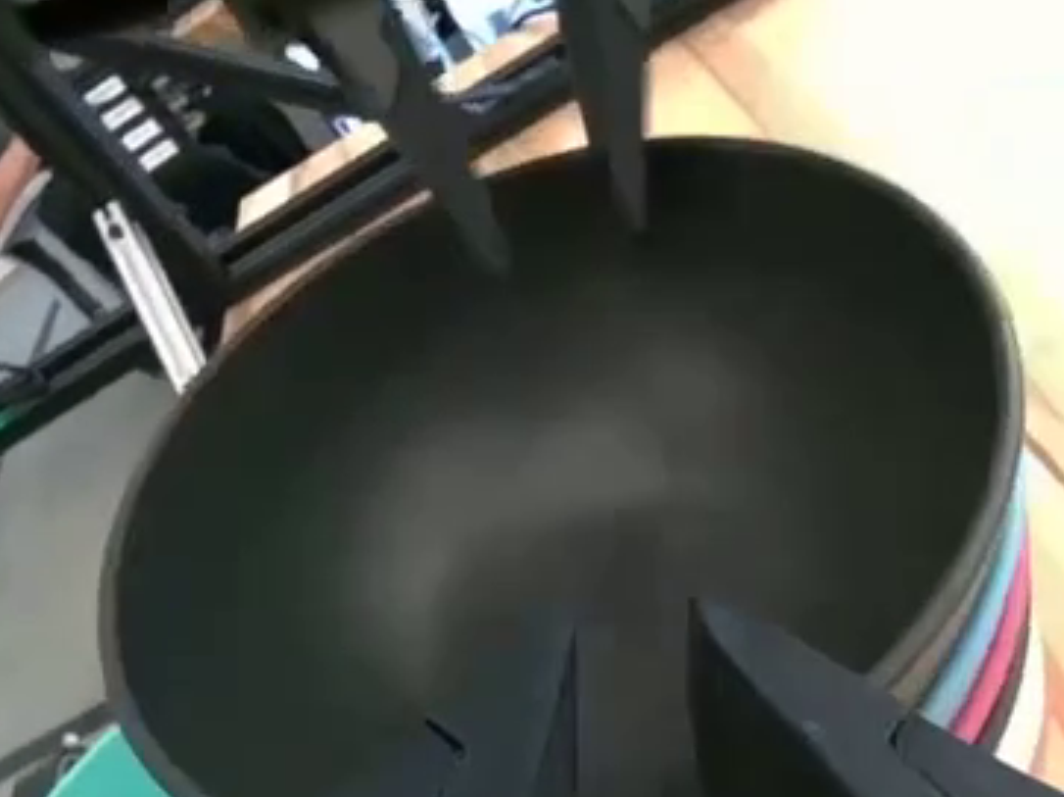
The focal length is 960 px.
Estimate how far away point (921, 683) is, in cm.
12.2
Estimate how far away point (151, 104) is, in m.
1.660
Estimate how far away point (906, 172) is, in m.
0.437
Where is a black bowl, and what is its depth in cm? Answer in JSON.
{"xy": [656, 424], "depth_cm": 22.0}
